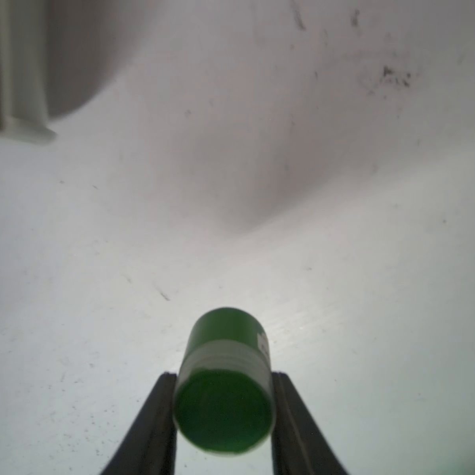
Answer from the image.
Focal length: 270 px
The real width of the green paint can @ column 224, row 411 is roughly 2.9 centimetres.
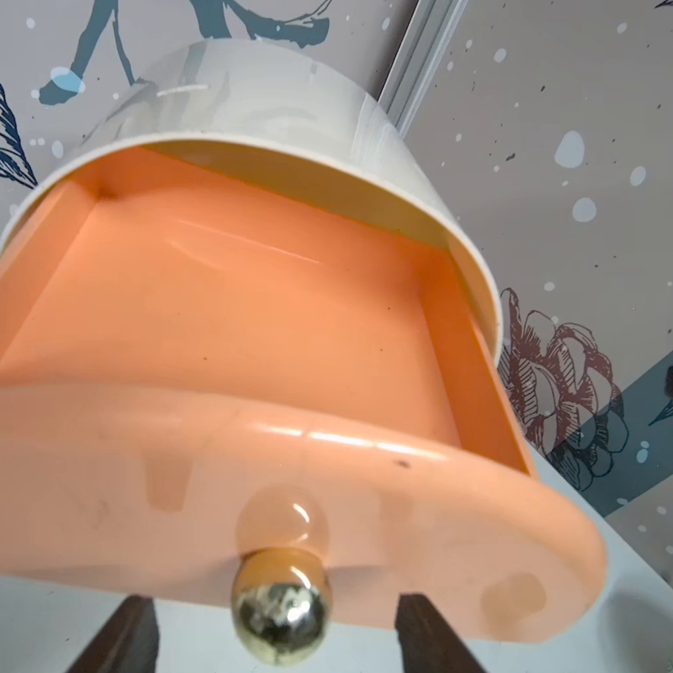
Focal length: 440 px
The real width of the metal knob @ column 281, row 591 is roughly 2.2 centimetres.
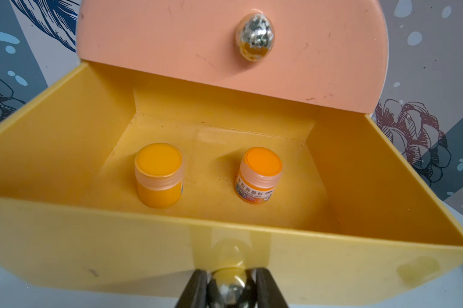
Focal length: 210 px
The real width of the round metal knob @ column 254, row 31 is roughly 2.1 centimetres.
